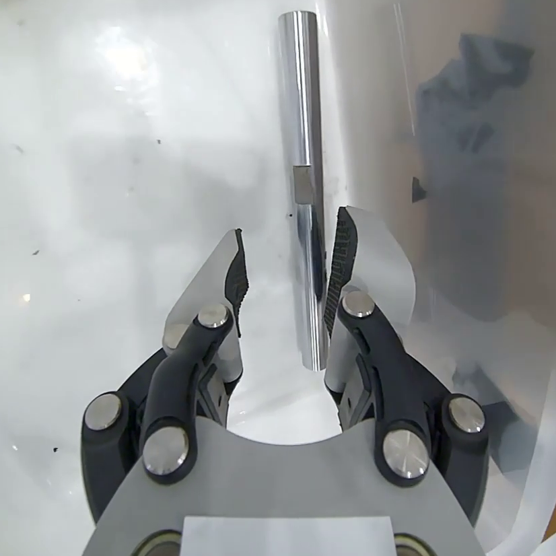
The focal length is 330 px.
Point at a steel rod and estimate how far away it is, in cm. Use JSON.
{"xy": [300, 141], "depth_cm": 12.9}
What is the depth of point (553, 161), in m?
0.06
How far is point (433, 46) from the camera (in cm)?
8.8
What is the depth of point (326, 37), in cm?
12.7
